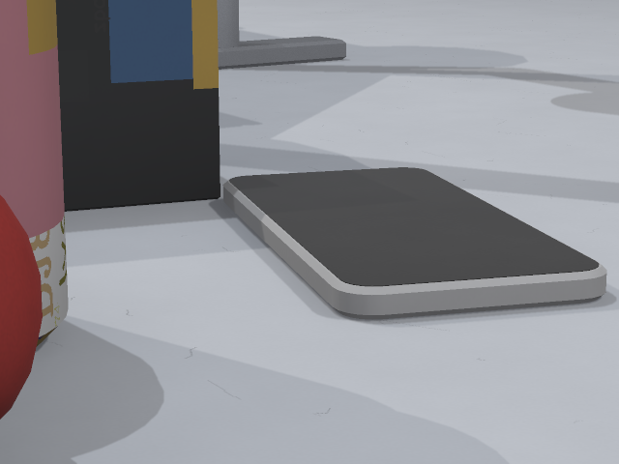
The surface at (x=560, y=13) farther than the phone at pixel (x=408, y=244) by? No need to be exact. 806 millimetres
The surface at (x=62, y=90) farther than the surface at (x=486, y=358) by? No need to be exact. 139 millimetres
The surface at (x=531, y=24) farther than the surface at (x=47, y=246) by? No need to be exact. 780 millimetres
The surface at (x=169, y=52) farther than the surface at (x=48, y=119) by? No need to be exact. 156 millimetres
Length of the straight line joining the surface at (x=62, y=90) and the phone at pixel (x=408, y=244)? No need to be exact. 134 millimetres
